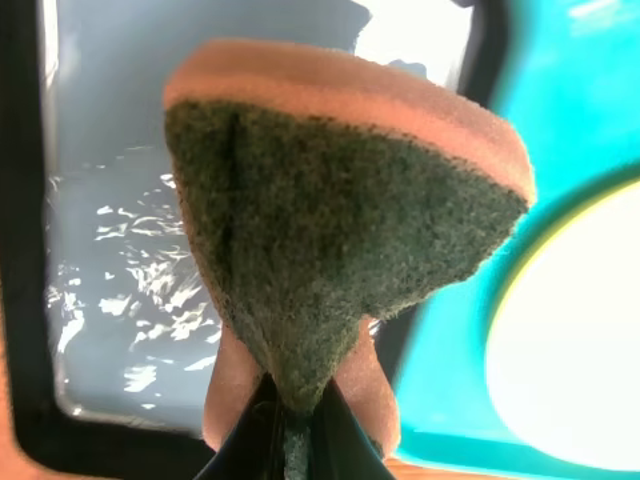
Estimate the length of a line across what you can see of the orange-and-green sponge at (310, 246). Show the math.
Real size: about 6.7 cm
Endpoints: (189, 242), (493, 252)
Apparent size = sqrt((493 - 189)^2 + (252 - 242)^2) = 304 px
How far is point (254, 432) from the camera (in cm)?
6.6
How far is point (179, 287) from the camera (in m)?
0.227
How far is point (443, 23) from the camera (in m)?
0.174
